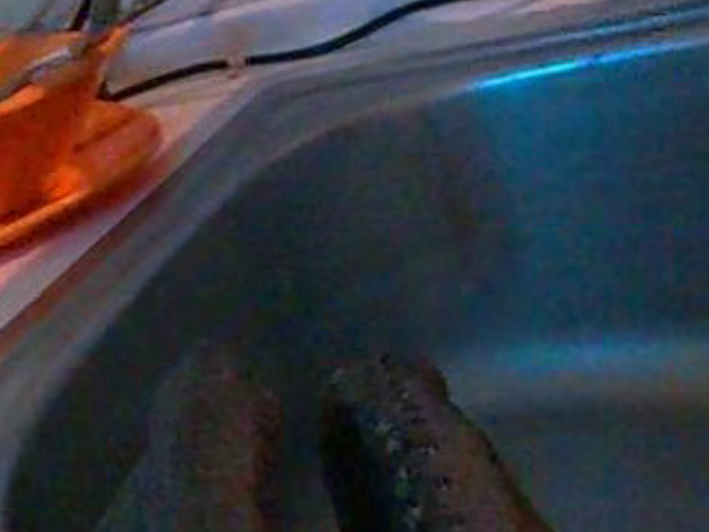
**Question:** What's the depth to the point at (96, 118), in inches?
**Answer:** approximately 17.4 in

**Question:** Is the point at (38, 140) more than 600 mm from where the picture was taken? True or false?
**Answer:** false

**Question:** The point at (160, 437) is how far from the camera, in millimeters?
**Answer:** approximately 78 mm

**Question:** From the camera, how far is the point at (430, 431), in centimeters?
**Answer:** approximately 8.0 cm

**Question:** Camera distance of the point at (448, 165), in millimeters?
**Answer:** approximately 422 mm

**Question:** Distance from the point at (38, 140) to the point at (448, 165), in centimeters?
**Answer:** approximately 18.6 cm

